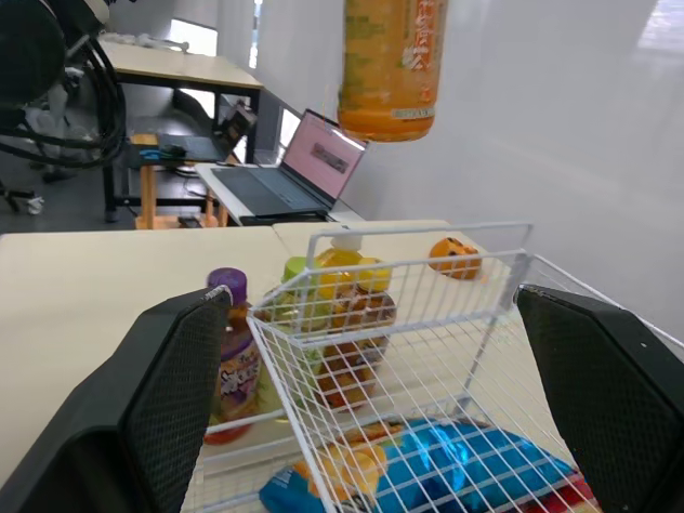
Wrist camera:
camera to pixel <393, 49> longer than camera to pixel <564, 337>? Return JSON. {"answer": true}
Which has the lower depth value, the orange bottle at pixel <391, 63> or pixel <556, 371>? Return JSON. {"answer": "pixel <556, 371>"}
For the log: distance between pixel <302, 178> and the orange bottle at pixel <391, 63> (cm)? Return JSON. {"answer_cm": 109.6}
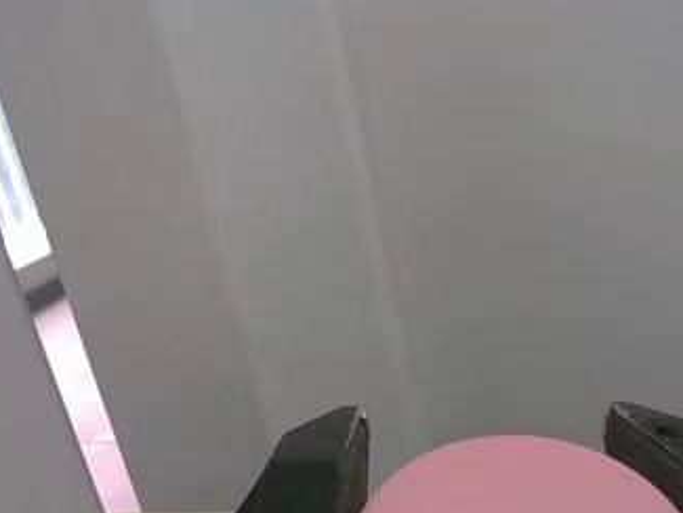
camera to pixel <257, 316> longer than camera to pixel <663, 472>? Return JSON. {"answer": true}
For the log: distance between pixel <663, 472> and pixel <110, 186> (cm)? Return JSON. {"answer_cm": 78.3}
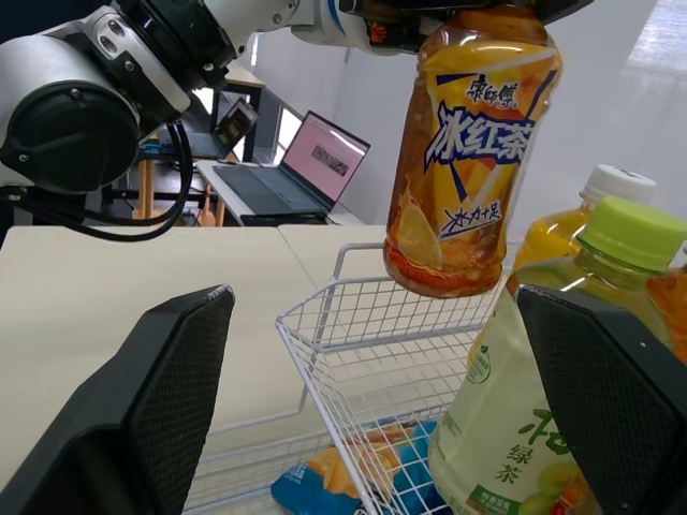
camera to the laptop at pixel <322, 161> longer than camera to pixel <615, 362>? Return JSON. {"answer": true}
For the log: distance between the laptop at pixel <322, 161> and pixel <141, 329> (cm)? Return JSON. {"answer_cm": 120.6}
